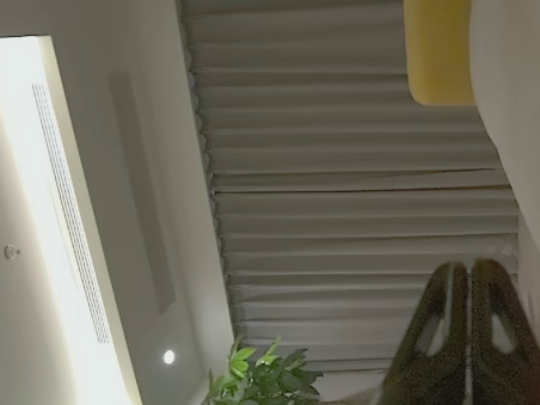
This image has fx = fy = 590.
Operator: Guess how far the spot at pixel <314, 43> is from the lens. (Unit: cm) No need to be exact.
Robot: 375
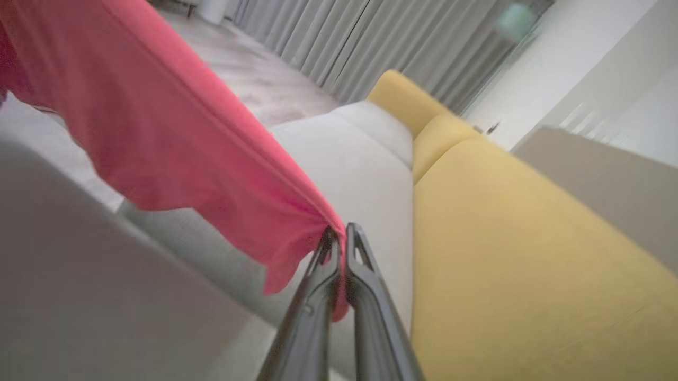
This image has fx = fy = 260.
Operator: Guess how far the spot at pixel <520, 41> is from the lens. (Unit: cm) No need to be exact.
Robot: 230
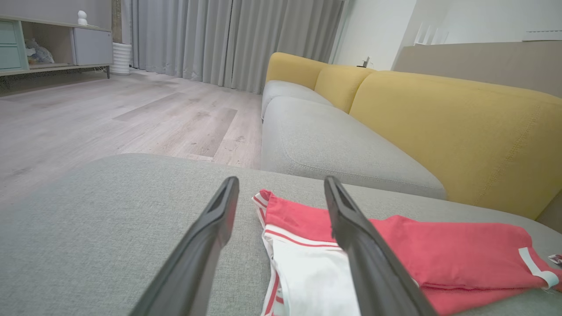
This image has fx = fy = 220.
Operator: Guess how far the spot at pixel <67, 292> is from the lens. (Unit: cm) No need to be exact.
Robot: 16
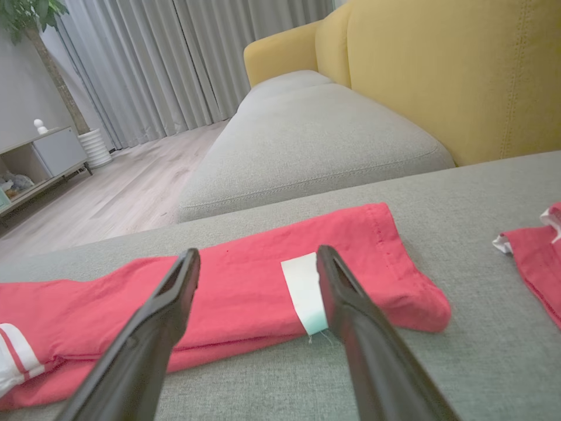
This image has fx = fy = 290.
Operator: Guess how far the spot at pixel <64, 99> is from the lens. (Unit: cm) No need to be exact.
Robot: 275
